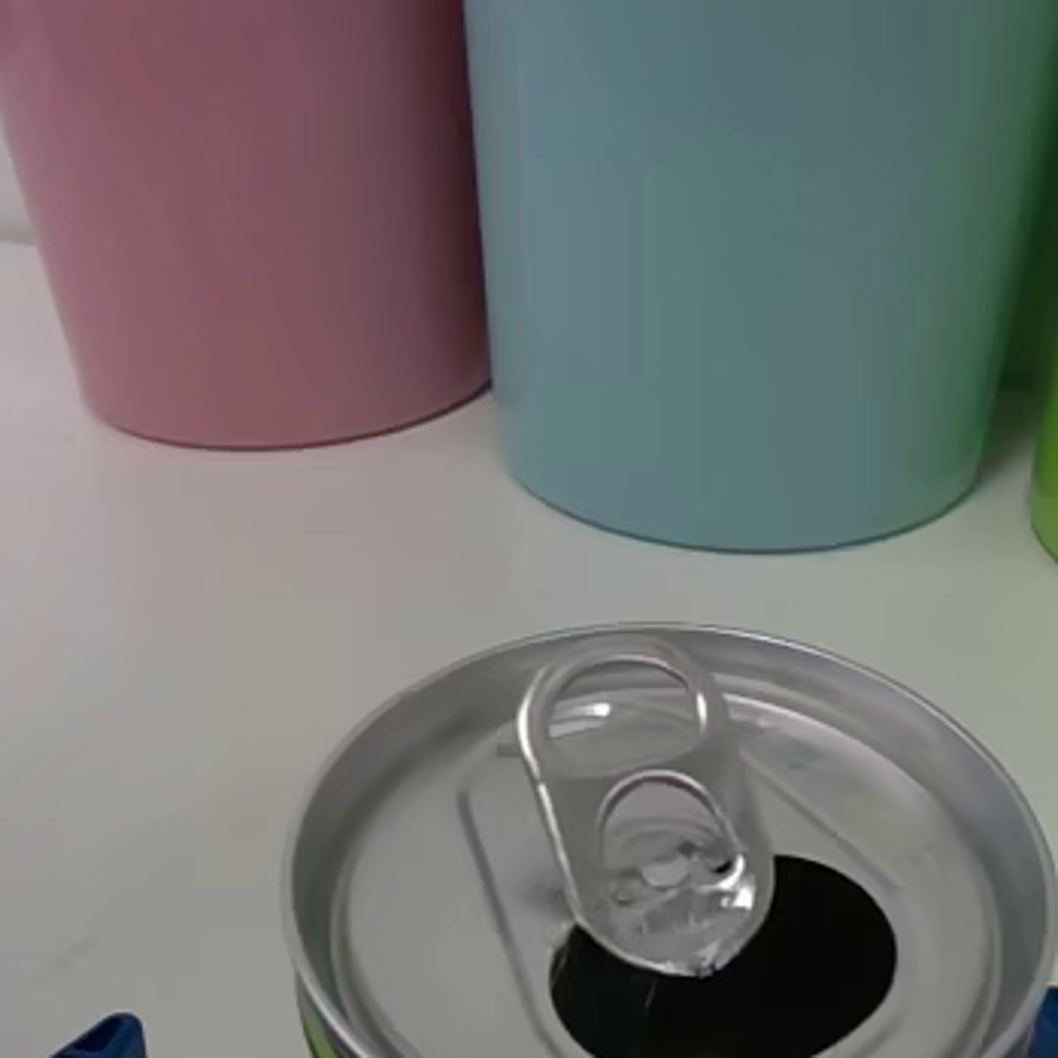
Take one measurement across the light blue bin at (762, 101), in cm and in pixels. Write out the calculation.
Actual size ≈ 13.7 cm
Edges: (477, 134), (1044, 134)
Apparent size = 1044 - 477 = 567 px
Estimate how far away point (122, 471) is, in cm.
36.8
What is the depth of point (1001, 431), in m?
0.379
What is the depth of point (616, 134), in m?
0.268
